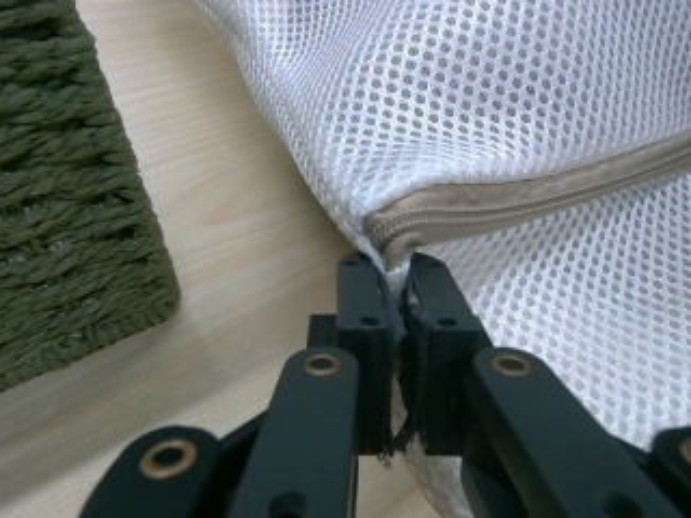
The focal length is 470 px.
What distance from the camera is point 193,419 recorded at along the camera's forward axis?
14.1cm

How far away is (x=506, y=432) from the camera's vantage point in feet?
0.20

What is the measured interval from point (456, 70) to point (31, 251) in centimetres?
12.7

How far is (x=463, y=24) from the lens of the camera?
137 millimetres

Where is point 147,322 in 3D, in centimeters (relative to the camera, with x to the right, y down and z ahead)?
(-6.7, 2.2, 15.8)

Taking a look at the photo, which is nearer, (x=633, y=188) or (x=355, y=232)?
(x=355, y=232)

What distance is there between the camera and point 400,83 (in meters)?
0.14

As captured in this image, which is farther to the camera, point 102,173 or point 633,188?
point 633,188

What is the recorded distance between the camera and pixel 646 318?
0.12 meters

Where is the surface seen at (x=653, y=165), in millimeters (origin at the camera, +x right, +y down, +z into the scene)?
(108, -33, 162)

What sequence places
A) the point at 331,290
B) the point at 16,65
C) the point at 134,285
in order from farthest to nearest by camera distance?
the point at 331,290 > the point at 134,285 > the point at 16,65

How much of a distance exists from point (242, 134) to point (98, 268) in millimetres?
135

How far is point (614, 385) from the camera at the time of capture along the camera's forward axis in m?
0.11

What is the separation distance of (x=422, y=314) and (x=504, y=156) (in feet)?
0.22

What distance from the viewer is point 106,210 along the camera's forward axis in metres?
0.12

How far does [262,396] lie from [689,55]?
0.19 m

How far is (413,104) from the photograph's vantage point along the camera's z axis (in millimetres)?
133
